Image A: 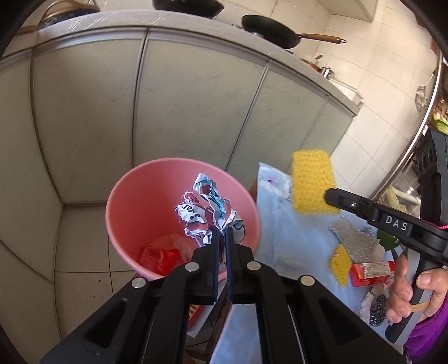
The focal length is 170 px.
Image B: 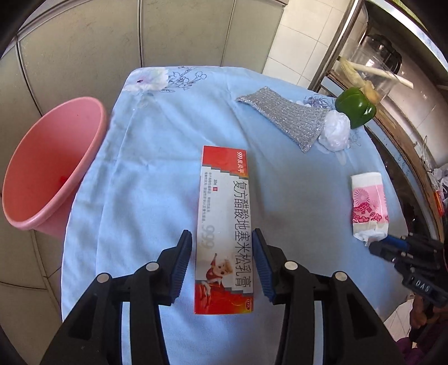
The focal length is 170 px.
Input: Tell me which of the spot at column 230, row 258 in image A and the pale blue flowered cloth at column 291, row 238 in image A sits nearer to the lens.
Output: spot at column 230, row 258 in image A
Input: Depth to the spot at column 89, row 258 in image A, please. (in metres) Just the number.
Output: 0.494
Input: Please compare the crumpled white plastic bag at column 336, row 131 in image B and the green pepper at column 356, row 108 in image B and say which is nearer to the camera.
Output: crumpled white plastic bag
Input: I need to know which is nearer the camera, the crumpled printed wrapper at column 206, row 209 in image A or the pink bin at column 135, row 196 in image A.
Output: crumpled printed wrapper
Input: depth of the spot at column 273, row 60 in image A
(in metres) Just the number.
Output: 0.446
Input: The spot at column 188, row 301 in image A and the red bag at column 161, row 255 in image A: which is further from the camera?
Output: red bag at column 161, row 255 in image A
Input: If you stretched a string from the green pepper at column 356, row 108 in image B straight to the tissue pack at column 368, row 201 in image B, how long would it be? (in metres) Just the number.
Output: 0.211
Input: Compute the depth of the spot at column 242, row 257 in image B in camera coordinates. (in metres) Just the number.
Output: 0.111
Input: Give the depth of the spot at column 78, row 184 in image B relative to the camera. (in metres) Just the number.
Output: 0.129
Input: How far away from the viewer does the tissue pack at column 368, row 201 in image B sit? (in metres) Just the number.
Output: 0.159
